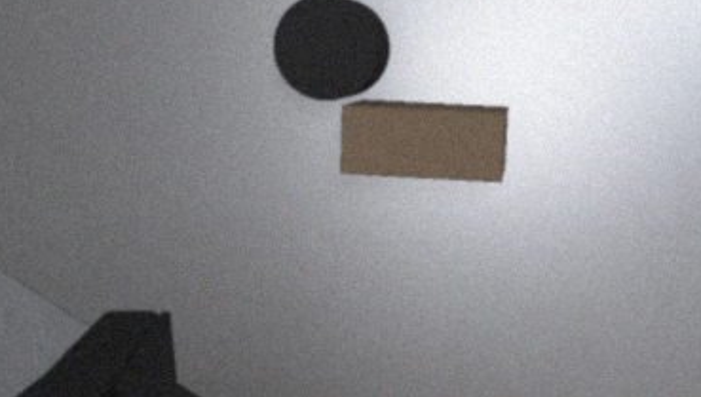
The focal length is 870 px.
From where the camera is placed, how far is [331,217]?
0.374 m

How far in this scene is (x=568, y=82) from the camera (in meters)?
0.343

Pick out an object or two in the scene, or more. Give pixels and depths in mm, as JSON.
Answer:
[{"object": "box", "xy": [424, 139], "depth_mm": 316}, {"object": "cap", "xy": [331, 46], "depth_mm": 331}]

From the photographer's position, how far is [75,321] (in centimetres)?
116.6

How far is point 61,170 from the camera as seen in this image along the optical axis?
39.6 centimetres
